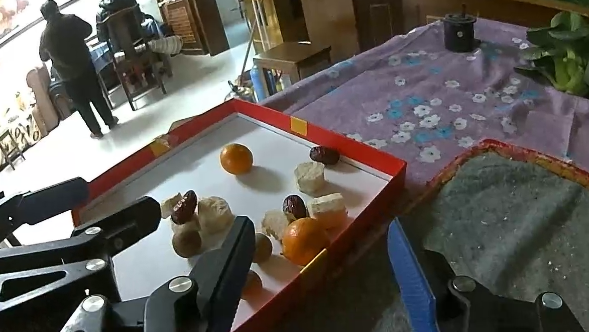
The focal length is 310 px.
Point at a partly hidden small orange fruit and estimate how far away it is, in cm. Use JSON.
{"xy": [304, 236], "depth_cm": 19.7}
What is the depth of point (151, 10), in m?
3.925
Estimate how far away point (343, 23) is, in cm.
154.8
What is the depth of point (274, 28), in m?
2.109
